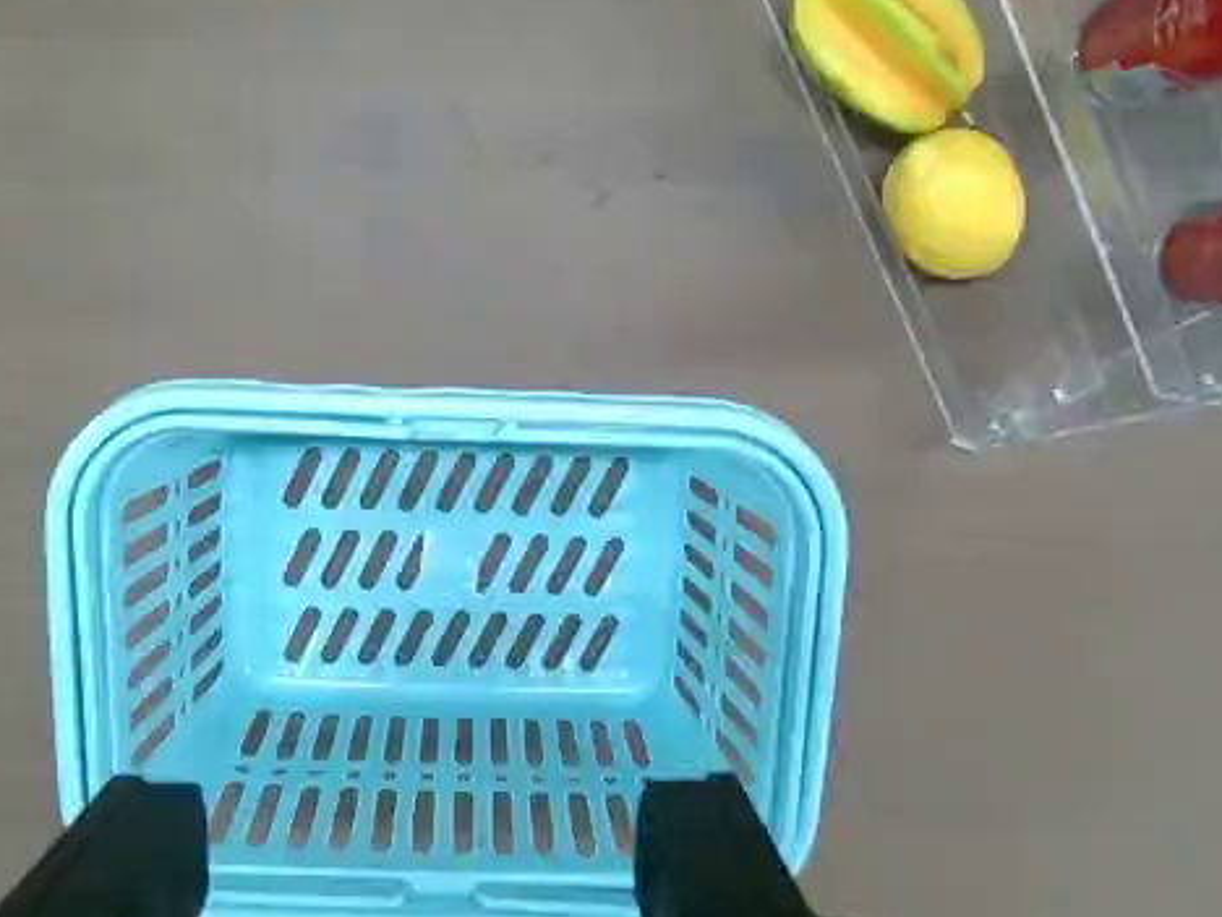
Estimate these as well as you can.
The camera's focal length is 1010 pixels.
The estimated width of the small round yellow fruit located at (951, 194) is 0.064 m.
